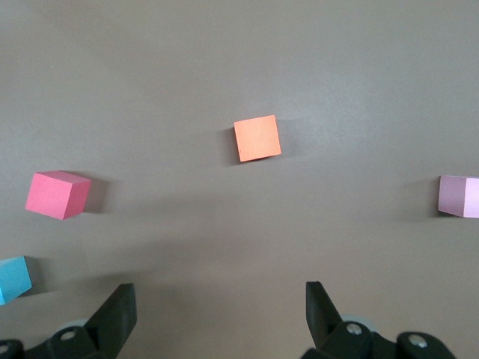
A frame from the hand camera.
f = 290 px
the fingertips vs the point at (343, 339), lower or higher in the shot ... higher
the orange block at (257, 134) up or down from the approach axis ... up
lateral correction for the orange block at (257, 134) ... right
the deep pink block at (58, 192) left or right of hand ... left
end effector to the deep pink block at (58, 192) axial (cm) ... 27.4
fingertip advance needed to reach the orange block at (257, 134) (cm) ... 27.8
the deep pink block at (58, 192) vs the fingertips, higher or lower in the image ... higher
